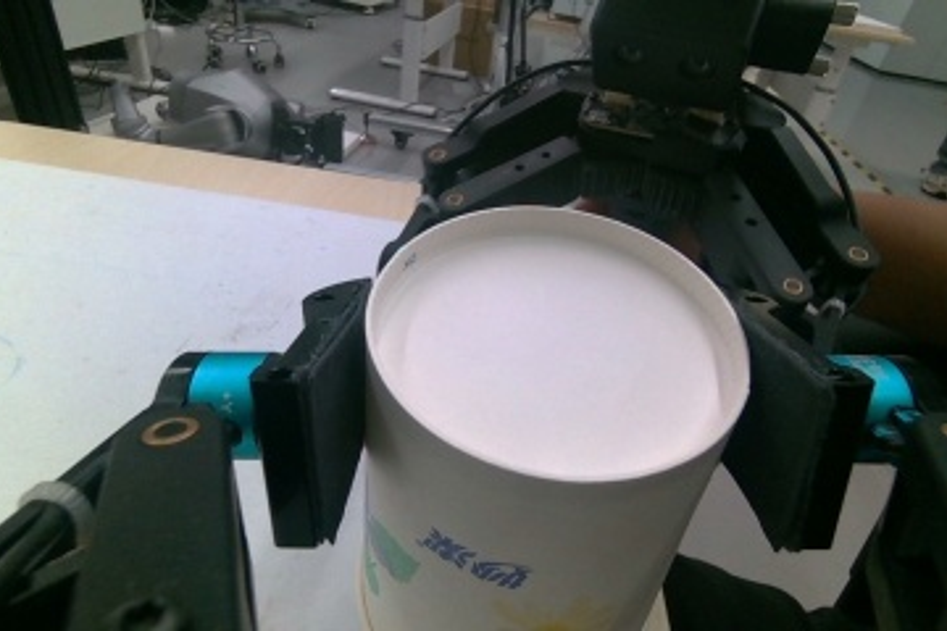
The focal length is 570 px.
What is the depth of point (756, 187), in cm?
17.1
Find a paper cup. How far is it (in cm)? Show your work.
Pixel: (561, 358)
Edges: (370, 417), (733, 424)
Span in pixels = √((733 - 370)² + (424 - 417)²) = 363 px
Actual span ≈ 5.0 cm
Depth = focal length × actual span / span in pixels = 570 × 5.0 / 363 = 7.9 cm
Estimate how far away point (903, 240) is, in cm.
27.2
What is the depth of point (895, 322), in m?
0.30
